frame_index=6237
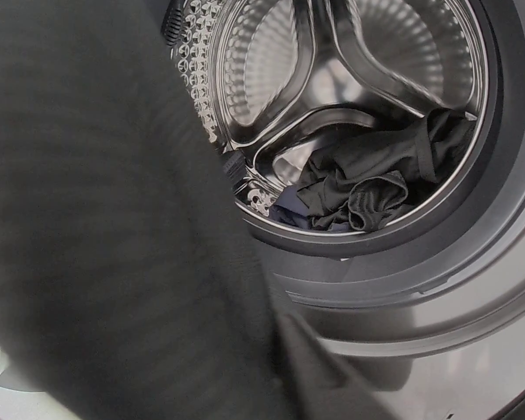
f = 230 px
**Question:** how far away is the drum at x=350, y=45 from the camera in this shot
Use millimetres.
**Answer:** approx. 283 millimetres

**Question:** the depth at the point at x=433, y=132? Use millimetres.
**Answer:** approx. 169 millimetres

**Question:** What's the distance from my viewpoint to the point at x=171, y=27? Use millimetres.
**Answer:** approx. 167 millimetres

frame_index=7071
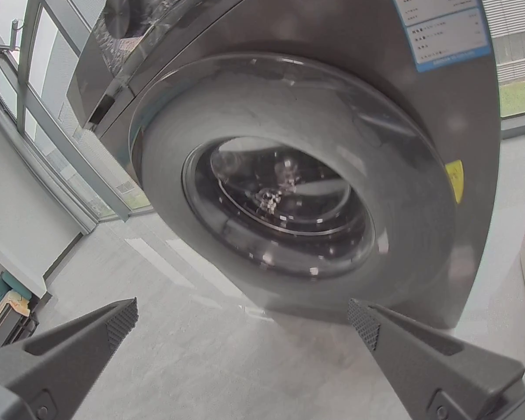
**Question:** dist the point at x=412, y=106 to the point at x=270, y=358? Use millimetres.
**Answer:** approx. 708 millimetres

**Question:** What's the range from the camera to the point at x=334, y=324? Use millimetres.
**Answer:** approx. 617 millimetres

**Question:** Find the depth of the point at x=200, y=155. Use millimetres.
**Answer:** approx. 320 millimetres

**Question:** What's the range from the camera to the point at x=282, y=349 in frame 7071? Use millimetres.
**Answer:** approx. 633 millimetres

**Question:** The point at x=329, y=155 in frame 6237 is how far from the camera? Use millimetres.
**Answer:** approx. 287 millimetres

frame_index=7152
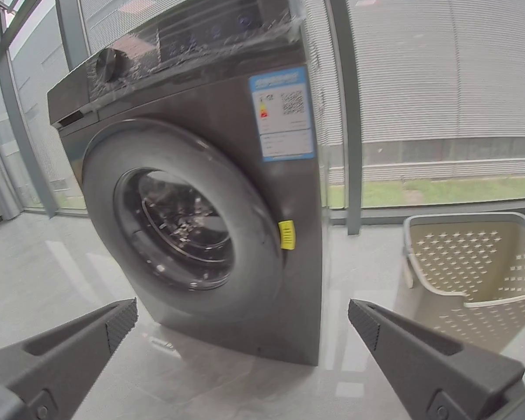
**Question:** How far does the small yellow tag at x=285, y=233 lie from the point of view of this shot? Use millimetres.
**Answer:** approx. 351 millimetres

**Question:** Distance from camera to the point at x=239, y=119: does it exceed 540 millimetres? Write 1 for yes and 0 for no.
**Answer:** 0

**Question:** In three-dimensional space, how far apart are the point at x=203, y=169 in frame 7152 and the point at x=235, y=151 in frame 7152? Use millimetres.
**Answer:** approx. 60 millimetres

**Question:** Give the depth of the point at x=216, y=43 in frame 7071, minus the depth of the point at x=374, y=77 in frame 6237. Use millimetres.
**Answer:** -118 millimetres

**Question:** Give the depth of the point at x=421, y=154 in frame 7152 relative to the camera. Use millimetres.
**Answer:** approx. 899 millimetres

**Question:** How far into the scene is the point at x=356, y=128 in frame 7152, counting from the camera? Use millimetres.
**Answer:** approx. 810 millimetres

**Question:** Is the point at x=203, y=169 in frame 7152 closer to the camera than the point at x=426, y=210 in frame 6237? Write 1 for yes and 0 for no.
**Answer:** 0

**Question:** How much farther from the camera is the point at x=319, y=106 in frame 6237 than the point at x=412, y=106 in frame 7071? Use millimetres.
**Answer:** 192 millimetres

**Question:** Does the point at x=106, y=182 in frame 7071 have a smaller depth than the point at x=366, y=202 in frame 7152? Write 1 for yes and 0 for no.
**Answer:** 0

